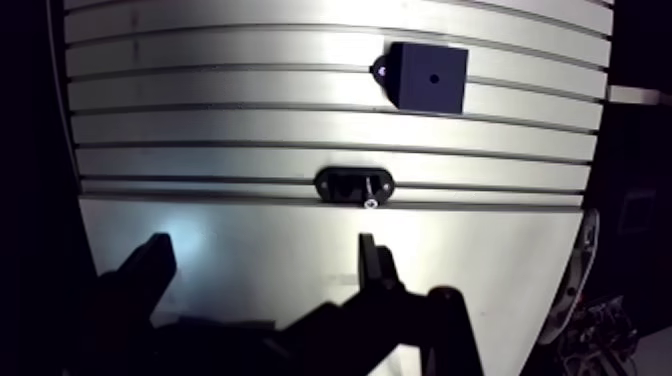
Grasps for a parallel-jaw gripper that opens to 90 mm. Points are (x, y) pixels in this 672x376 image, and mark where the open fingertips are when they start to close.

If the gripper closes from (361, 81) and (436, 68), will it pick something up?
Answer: No

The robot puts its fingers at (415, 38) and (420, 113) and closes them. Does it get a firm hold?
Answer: Yes

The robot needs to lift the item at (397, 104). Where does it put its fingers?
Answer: [[415, 114], [420, 37]]

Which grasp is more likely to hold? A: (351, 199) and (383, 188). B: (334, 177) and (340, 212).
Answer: B

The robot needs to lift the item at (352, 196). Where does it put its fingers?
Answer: [[361, 177], [361, 210]]

